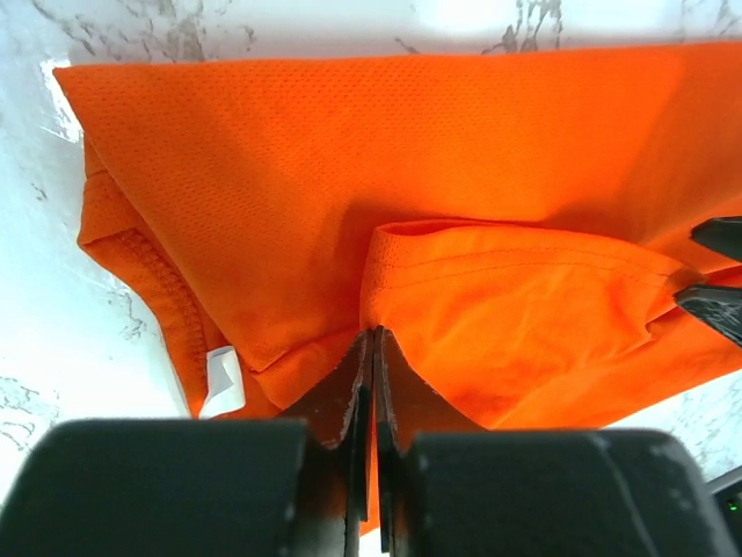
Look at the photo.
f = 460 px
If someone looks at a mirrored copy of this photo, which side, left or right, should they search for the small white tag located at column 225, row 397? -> right
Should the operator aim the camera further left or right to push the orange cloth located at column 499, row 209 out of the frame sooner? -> left
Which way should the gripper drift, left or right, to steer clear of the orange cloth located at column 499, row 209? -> left
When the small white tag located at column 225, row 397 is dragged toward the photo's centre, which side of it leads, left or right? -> right
